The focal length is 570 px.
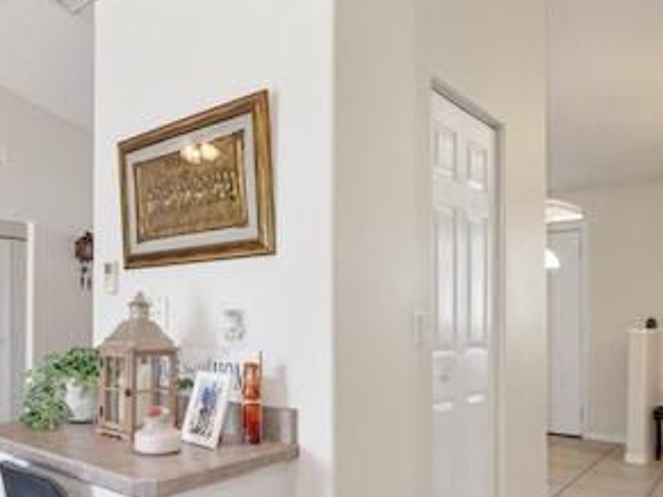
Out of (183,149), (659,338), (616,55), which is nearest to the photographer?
(183,149)

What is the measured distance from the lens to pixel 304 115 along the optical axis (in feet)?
6.27

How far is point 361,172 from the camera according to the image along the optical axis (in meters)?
1.97

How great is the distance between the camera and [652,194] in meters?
6.27

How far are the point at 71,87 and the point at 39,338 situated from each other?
2502mm

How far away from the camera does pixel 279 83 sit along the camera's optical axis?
6.51ft

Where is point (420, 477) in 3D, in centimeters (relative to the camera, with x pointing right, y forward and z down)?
(32, 217, 88)

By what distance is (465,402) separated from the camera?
8.77ft

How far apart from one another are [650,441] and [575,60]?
3.34 m

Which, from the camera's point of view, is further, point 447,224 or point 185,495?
point 447,224

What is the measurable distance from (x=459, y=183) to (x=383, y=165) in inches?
29.7

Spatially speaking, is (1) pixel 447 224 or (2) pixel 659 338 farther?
(2) pixel 659 338

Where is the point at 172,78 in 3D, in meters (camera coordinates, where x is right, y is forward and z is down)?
(-0.65, 2.29, -0.66)

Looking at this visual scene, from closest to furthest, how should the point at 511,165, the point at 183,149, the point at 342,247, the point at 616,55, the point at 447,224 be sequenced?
the point at 342,247
the point at 183,149
the point at 447,224
the point at 511,165
the point at 616,55

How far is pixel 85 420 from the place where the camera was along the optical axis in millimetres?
2042

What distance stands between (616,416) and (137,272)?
5.47m

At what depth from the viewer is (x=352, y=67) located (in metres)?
1.97

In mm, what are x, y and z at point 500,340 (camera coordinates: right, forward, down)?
(807, 2958, 479)

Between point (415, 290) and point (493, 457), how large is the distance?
1.19 metres

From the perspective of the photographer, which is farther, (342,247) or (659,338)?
(659,338)

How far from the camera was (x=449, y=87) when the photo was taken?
2.64 m

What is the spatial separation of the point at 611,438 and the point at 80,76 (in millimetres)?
6296

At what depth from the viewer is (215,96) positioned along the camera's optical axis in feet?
7.00
